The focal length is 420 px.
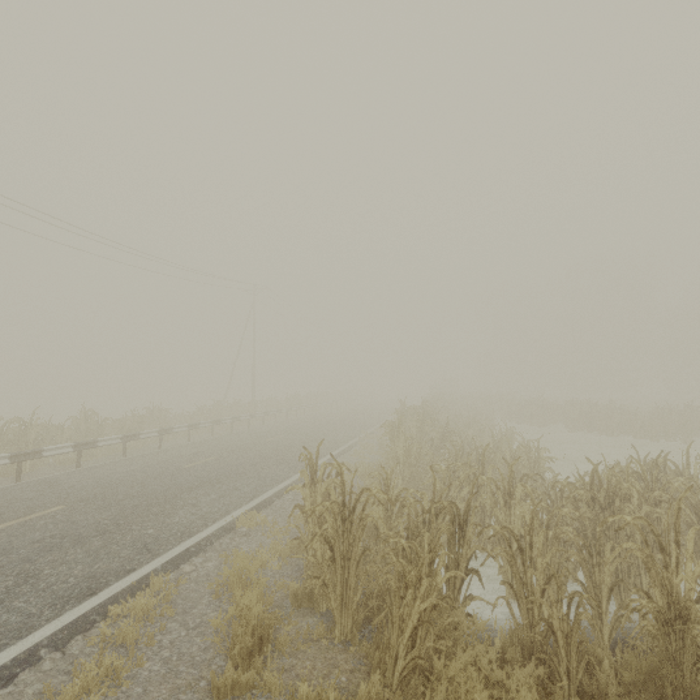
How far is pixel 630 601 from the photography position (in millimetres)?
3807

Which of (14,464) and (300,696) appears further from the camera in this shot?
(14,464)

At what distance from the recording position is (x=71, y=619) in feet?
16.7

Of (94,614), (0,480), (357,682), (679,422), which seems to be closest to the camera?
(357,682)

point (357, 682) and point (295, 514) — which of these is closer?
point (357, 682)

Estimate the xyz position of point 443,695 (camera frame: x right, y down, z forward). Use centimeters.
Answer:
(77, 279, 349)

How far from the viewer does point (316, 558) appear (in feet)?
17.8

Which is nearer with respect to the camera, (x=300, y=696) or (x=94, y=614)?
(x=300, y=696)

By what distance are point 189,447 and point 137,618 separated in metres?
12.9

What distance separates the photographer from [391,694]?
400 centimetres

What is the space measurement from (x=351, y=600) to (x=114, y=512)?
6107 mm

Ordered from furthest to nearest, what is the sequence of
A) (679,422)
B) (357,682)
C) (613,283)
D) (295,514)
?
(613,283) > (679,422) > (295,514) > (357,682)

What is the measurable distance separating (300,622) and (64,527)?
17.4 ft

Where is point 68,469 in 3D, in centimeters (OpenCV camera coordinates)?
(-935, 397, 1436)

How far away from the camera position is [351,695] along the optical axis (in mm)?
4062

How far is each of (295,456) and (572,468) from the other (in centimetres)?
1154

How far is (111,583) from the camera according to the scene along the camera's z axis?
5915 millimetres

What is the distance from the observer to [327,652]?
464cm

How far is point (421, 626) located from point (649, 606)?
6.88 feet

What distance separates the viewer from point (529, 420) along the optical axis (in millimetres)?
28322
